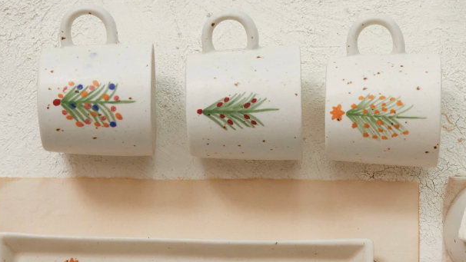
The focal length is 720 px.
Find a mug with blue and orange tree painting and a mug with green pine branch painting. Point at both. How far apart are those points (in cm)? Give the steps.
Mug with blue and orange tree painting: pixel (97, 94), depth: about 54.9 cm
Mug with green pine branch painting: pixel (384, 103), depth: about 54.7 cm
Difference in the image plane: about 21.8 cm
Depth difference = 54.9 - 54.7 = 0.2 cm
Distance = sqrt(difference in the image plane^2 + depth difference^2) = sqrt(21.8^2 + 0.2^2) = 21.8 cm
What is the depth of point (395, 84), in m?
0.548
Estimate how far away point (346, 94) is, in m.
0.551
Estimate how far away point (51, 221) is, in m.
0.606
